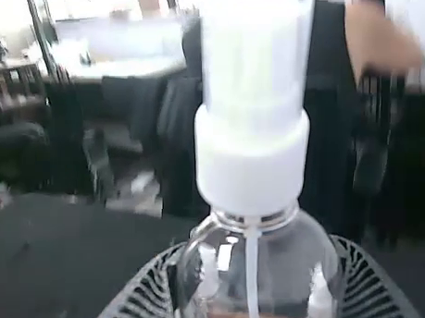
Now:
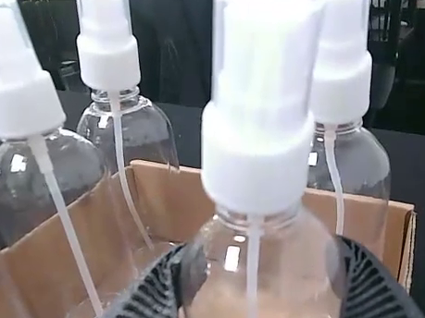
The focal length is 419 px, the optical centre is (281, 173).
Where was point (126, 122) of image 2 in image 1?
hidden
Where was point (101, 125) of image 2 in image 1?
hidden
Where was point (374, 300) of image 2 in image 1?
on the gripper
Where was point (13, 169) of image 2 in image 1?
out of view
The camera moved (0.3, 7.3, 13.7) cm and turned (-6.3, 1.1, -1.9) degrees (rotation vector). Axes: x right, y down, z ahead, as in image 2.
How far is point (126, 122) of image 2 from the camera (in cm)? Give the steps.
In image 1: hidden, so can't triangulate
Depth by eye ≈ 17.7 cm
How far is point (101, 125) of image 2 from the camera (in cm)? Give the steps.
In image 1: hidden, so can't triangulate
Depth by eye ≈ 17.6 cm
